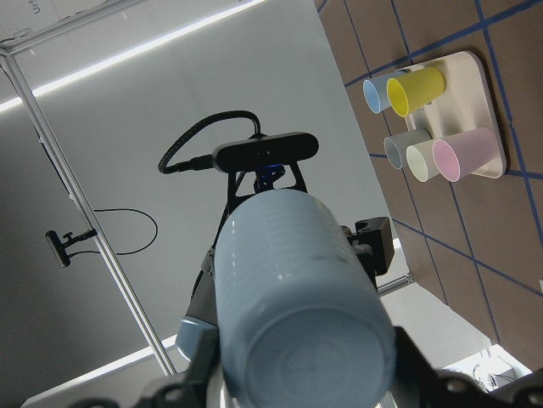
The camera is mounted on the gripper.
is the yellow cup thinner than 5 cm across No
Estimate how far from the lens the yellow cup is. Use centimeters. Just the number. 72.7
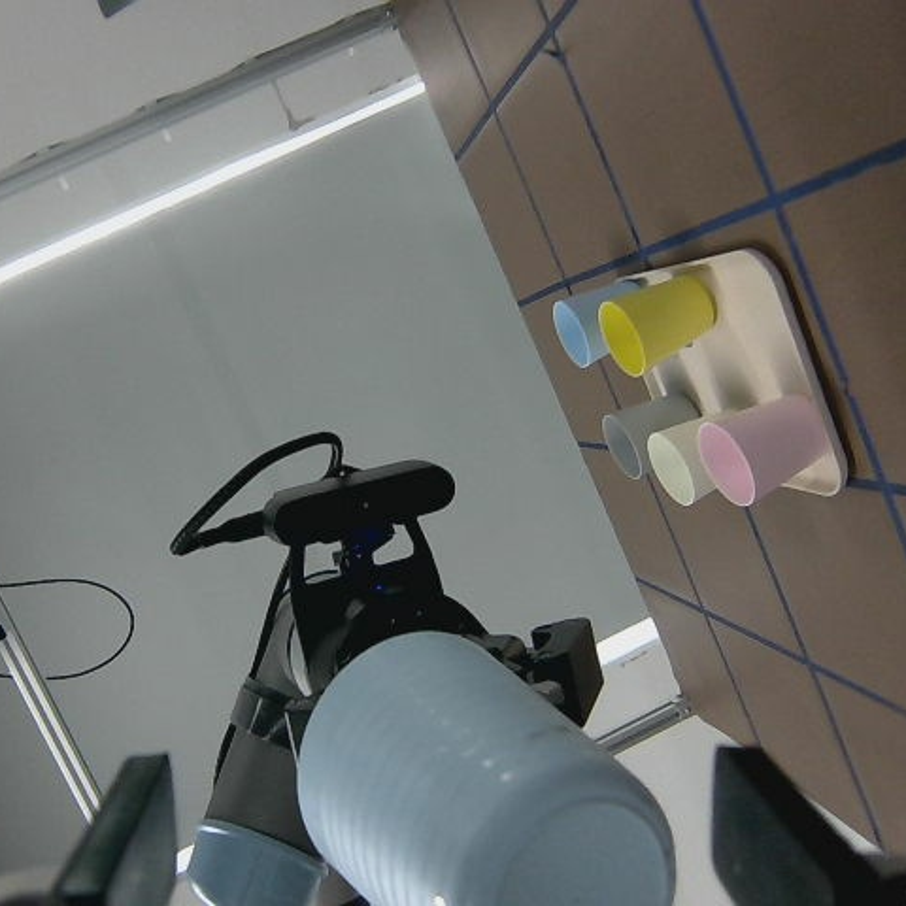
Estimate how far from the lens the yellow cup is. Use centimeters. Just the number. 81.1
